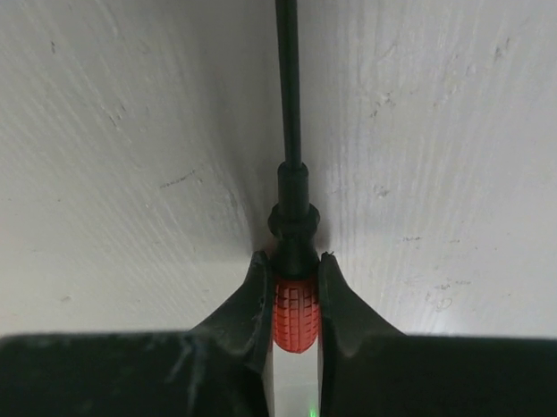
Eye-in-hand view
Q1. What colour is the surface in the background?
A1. Pale grey or off-white

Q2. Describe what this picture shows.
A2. Two dark gripper fingers are closed around a long, thin dark tool with a red textured end, against a pale, marked surface.

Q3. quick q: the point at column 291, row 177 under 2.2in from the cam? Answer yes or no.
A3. no

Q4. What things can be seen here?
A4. A thin rod-like tool with a textured end, a pair of gripper fingers and a scuffed flat surface.

